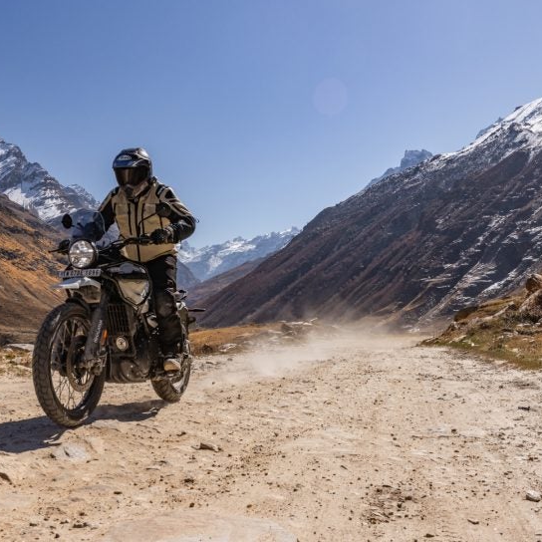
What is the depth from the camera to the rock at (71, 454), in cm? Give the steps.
Edge pixels: (52, 449), (91, 456)
True size across the line of sight ≈ 35.5 cm
Apparent size = sqrt((91 - 52)^2 + (456 - 449)^2) = 40 px
Focal length ≈ 570 px
Depth = focal length * true size / apparent size = 570 * 35.5 / 40 = 505.9 cm
